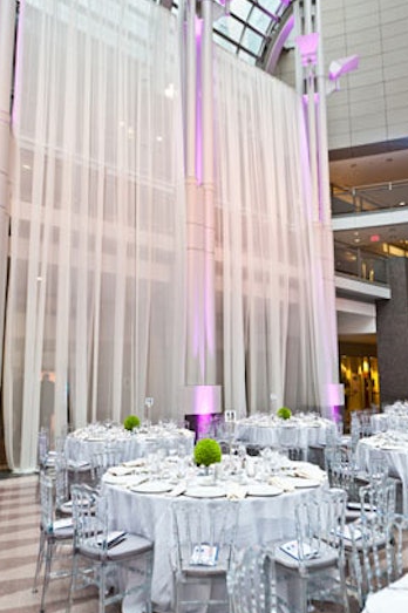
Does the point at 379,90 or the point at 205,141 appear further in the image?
the point at 379,90

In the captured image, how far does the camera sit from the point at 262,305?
1126 cm

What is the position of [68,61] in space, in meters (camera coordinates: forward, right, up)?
(8.56, -2.38, 4.30)

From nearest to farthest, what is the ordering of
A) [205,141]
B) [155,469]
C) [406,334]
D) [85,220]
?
[155,469] → [85,220] → [205,141] → [406,334]

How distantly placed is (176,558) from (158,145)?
8482 mm

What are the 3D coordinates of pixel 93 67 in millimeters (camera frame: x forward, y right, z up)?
(8939, -2031, 4384)

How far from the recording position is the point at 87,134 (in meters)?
8.59

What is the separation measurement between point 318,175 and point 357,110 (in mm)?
4536

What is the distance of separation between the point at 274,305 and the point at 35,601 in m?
8.86

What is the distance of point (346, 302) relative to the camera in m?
14.4

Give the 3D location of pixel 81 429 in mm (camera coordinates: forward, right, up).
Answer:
(7042, -1786, -1795)

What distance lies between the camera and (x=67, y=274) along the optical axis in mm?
7979

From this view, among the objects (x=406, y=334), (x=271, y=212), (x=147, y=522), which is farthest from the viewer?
(x=406, y=334)

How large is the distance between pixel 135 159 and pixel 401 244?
10.8m

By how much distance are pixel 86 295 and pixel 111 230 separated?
54.5 inches

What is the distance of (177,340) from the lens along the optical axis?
909 cm

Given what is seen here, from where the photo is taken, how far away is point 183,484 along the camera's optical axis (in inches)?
137

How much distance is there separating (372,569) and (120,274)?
626 cm

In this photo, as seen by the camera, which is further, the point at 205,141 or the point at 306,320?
the point at 306,320

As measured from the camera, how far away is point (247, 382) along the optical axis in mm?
10920

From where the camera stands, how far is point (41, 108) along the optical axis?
8156 mm

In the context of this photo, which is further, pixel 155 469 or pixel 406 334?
pixel 406 334

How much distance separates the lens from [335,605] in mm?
3150
